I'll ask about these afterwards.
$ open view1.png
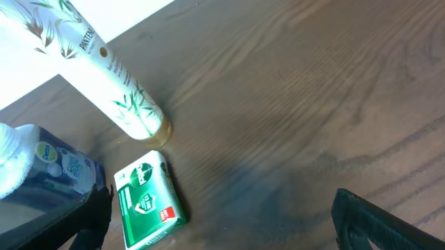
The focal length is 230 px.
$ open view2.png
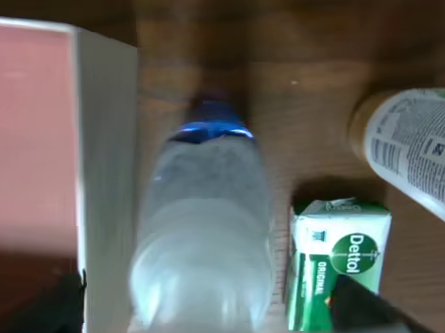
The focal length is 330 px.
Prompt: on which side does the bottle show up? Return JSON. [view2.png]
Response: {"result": "right"}

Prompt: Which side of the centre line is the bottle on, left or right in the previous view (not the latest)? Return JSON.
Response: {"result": "left"}

